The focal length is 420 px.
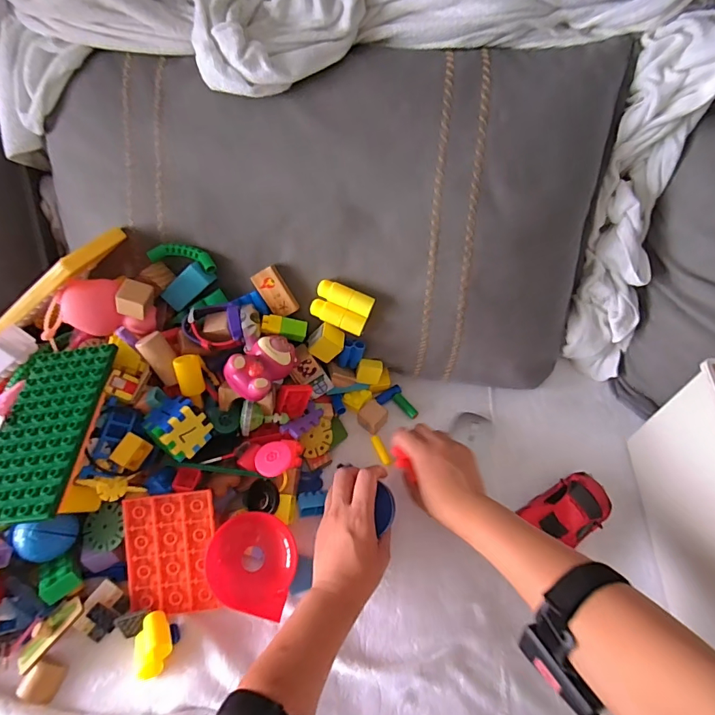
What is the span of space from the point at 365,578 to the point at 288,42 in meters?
0.534

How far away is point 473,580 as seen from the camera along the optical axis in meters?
0.463

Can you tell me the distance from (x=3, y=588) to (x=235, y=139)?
53.1cm

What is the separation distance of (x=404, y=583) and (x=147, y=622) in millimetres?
268

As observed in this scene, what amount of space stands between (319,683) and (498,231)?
47.4 cm

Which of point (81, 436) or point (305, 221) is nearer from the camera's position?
point (81, 436)

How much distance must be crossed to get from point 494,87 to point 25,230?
0.615 meters

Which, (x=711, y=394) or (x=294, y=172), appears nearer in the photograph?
(x=711, y=394)

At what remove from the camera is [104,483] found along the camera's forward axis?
438mm

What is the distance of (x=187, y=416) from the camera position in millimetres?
449

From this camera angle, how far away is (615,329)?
558 mm

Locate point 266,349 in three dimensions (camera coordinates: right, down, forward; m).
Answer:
(-0.099, -0.008, 0.455)

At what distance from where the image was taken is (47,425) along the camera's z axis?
416mm

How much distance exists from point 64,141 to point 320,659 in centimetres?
62.0

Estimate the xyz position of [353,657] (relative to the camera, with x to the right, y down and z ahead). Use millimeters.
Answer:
(-4, 305, 427)

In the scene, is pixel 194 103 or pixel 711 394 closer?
pixel 711 394

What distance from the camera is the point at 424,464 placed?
46.1 cm

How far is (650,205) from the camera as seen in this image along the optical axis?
535 mm

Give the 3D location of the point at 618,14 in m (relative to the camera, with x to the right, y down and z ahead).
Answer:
(0.272, -0.357, 0.437)

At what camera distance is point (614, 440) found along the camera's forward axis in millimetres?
560

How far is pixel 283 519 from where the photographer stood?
47.5cm
